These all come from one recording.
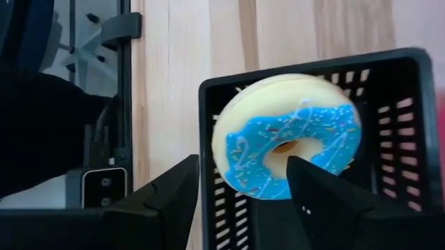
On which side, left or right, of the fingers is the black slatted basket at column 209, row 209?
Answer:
Left, judging by the image.
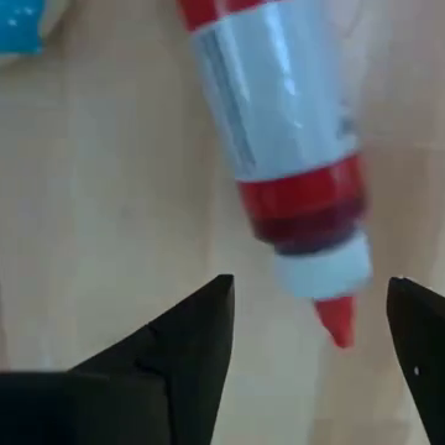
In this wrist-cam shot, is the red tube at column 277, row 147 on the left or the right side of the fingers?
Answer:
Pretty sure it's left.
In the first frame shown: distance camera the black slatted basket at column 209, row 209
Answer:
I'd estimate 13.7 cm.
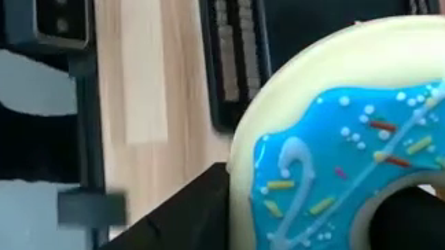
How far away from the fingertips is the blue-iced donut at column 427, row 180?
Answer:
The fingertips are 3.5 cm from the blue-iced donut at column 427, row 180.
